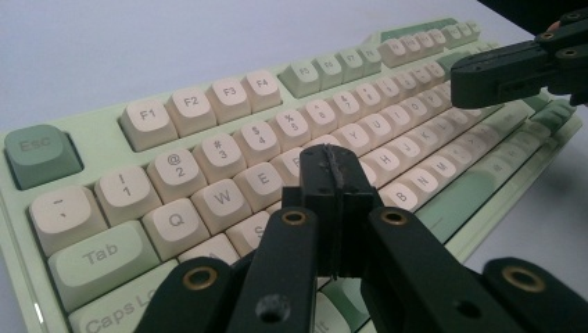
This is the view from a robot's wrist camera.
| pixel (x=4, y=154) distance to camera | 10.7 centimetres |
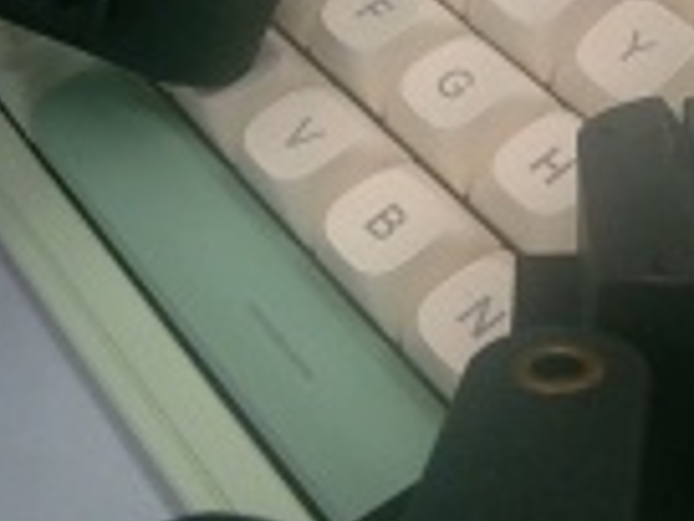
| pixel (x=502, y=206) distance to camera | 13.5 centimetres |
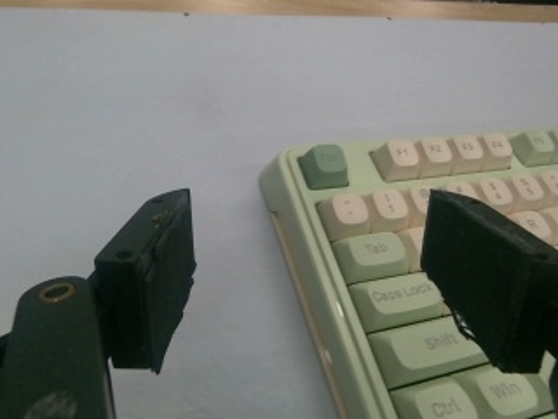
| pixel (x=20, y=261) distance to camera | 15.5 centimetres |
